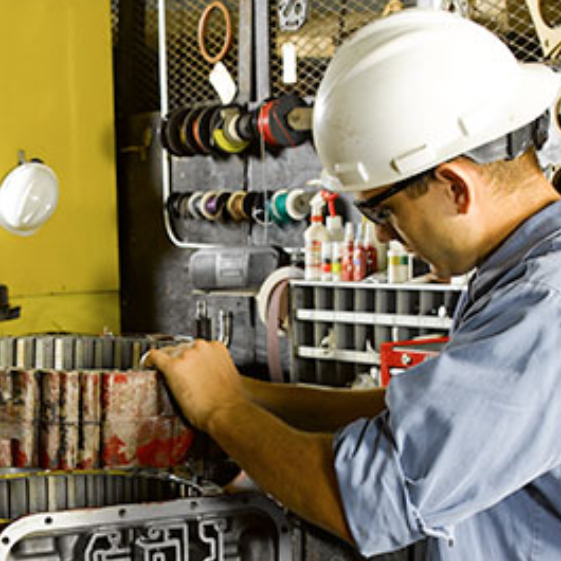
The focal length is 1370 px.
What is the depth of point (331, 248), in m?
3.39
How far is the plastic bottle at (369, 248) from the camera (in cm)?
326.6
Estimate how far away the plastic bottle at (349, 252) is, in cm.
327.3
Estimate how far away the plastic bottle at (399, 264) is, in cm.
310.5
